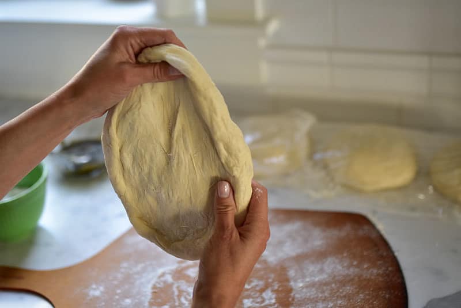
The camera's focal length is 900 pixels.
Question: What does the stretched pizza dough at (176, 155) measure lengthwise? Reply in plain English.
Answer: Tip to tip, the stretched pizza dough at (176, 155) measures about 26.0 cm.

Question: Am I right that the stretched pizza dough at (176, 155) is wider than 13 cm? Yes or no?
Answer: yes

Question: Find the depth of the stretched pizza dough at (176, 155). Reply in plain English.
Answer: The distance from the camera to the stretched pizza dough at (176, 155) is 107.8 cm.

